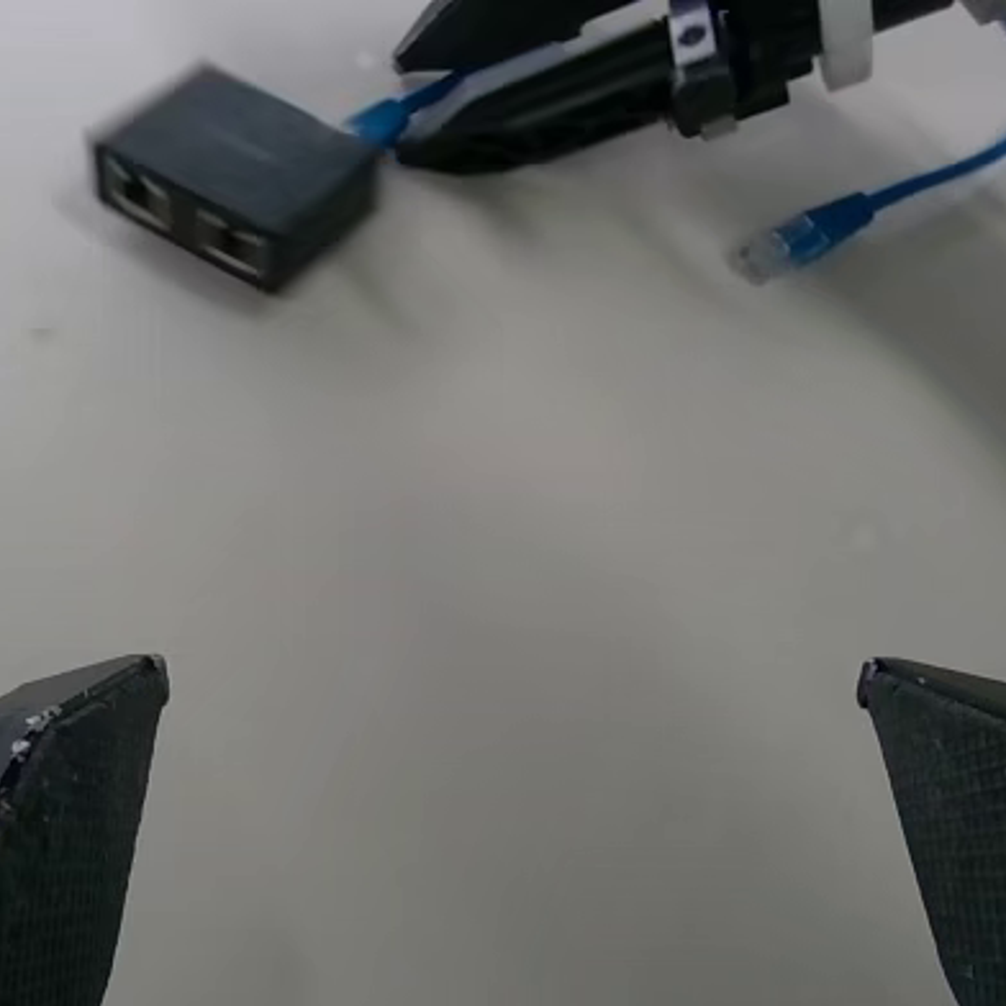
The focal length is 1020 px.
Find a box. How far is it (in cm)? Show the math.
Location: (229, 178)
Opposite edges: (123, 118), (347, 233)
Span in pixels = sqrt((347 - 123)^2 + (233 - 118)^2) = 252 px
Actual span ≈ 5.5 cm
Depth = focal length * actual span / span in pixels = 1020 * 5.5 / 252 = 22.3 cm
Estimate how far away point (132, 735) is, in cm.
9.0
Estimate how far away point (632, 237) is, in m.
0.246
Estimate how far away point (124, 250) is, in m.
0.223
